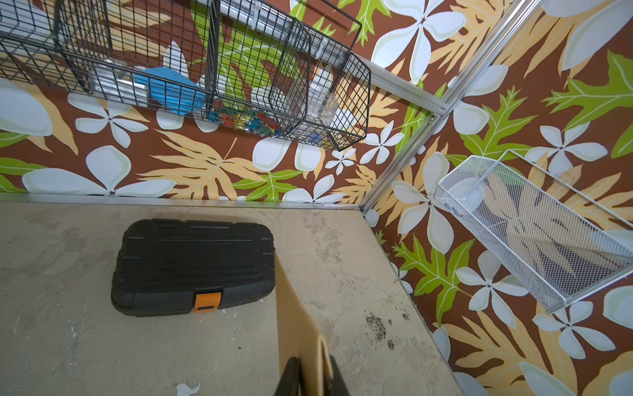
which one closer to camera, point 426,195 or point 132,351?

point 132,351

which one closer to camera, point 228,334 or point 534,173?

point 228,334

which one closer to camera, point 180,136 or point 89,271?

point 89,271

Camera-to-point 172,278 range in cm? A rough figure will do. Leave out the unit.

33

